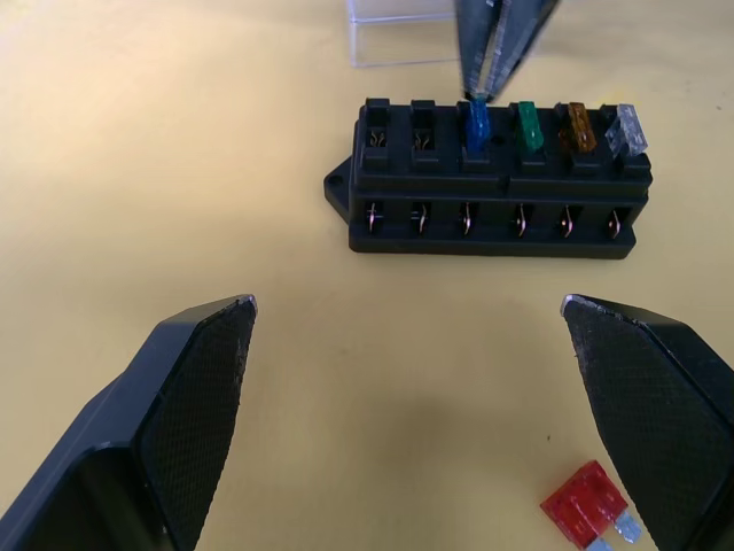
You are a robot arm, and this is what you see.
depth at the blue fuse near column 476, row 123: 14.7 centimetres
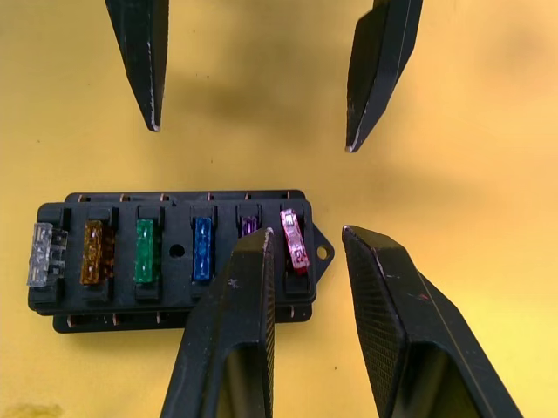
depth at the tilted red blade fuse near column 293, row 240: 11.7 centimetres
